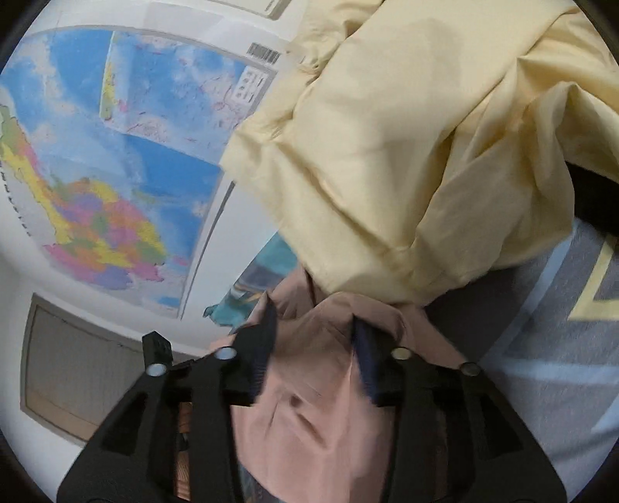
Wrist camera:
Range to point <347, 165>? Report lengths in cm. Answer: 10.7 centimetres
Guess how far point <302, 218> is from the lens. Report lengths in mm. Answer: 125 millimetres
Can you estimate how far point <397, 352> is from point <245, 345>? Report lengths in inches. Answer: 2.2 inches
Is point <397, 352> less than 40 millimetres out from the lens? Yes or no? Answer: no
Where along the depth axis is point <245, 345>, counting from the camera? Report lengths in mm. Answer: 84 millimetres
